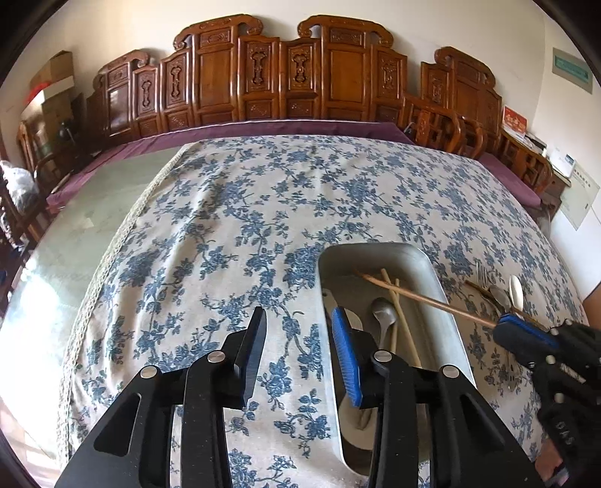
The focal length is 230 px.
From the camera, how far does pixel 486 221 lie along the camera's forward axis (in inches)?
14.20

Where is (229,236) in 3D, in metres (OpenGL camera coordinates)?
(-0.098, 0.026, -0.310)

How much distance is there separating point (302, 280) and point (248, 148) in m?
0.414

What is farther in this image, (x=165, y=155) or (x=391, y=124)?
(x=391, y=124)

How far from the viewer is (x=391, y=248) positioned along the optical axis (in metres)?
0.235

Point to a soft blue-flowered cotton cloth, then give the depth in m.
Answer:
(233, 225), 0.326 m

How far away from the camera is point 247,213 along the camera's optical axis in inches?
13.38

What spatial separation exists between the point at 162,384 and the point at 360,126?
1.205m

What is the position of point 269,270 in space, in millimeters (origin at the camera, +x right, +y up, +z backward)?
(-37, -17, -274)

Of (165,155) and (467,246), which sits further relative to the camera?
(165,155)

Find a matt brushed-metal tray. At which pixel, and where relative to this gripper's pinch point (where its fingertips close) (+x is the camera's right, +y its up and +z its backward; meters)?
(440,295), offset (0.137, -0.005, -0.062)

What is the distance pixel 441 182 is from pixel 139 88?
63.86 inches

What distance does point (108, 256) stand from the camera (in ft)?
0.917

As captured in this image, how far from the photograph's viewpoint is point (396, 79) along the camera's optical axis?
91.7 cm

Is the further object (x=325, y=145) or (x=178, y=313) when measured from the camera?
(x=325, y=145)

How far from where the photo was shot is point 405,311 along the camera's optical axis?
0.235 metres

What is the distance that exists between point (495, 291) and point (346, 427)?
11.30 inches

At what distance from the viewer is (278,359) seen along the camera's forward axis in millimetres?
203

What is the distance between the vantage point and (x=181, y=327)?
0.218 m
